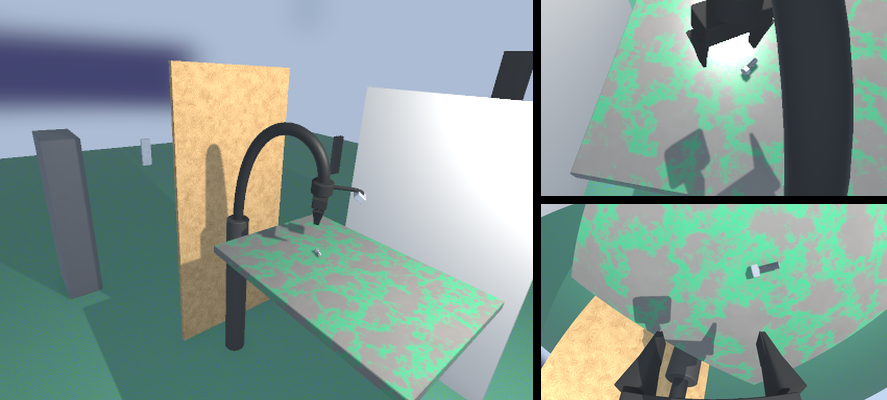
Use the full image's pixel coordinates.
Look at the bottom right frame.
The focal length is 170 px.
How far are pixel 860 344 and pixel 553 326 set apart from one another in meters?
3.830

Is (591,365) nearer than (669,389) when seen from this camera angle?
Yes

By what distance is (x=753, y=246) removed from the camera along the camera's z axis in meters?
0.204

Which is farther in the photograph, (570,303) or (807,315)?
(570,303)

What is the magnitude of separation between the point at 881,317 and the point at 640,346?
175.3cm

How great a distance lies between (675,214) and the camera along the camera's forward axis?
0.616ft

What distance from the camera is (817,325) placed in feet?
0.897

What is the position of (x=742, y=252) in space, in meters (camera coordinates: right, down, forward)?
(0.036, -0.062, 0.211)

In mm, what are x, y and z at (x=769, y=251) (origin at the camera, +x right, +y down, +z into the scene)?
(71, -64, 204)

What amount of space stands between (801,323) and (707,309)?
16.7 centimetres

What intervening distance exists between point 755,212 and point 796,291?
13.0 centimetres

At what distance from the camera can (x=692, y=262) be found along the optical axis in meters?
0.228

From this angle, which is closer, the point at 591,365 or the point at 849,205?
the point at 849,205

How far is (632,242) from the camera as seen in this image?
0.216 m

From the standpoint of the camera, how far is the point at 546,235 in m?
0.850

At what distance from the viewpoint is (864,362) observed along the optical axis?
1.413 m

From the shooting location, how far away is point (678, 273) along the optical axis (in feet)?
0.791

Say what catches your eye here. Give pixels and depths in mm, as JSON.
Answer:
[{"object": "bolt", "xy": [764, 268], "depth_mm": 209}]
